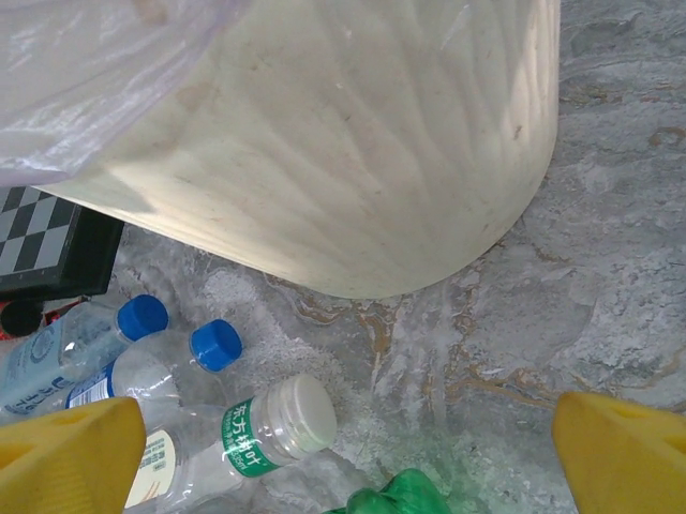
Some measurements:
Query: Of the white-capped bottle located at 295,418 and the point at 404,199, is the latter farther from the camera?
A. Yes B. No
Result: B.
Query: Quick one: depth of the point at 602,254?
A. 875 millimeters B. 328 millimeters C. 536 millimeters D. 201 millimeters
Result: D.
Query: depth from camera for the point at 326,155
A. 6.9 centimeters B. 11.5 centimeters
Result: B.
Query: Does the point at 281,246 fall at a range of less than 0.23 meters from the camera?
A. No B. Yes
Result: B.
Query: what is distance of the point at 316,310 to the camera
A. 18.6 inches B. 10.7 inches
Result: B.
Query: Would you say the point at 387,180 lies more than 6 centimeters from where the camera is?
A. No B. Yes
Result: B.
